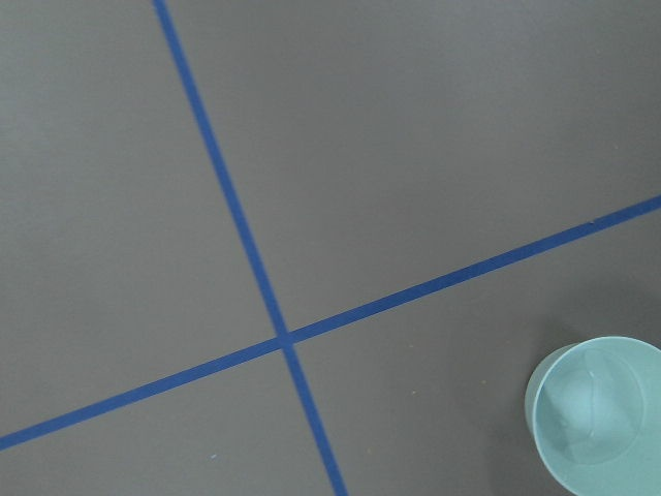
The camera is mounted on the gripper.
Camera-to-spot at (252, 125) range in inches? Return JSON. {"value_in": 15.5}
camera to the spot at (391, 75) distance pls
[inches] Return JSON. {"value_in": 15.5}
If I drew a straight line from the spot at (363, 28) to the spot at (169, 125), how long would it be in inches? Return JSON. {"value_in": 7.0}
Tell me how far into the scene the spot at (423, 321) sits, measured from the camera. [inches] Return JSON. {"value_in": 15.2}
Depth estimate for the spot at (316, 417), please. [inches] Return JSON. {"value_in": 15.2}
